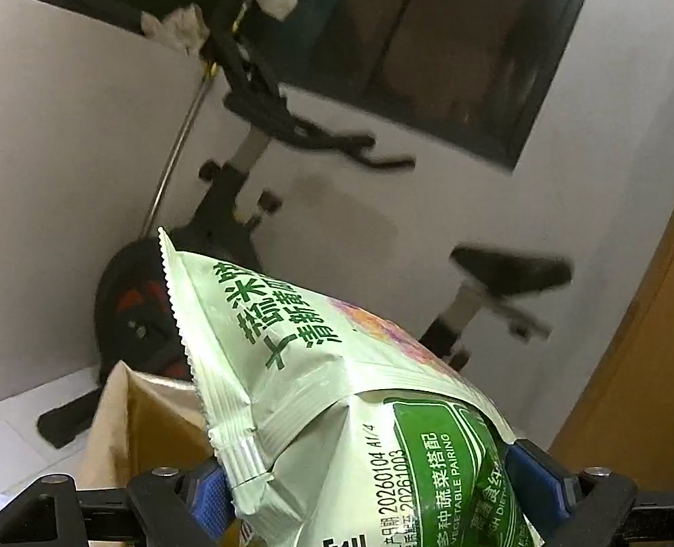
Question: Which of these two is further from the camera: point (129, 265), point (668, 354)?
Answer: Point (129, 265).

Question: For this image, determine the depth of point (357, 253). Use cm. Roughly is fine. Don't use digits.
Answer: One hundred twenty-eight centimetres.

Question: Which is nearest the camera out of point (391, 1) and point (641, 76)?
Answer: Point (641, 76).

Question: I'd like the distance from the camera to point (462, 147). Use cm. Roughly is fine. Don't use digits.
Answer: One hundred nineteen centimetres.

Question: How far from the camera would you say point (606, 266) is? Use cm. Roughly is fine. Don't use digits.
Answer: One hundred five centimetres.

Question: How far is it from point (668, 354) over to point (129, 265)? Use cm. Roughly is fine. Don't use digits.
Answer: One hundred fifteen centimetres.

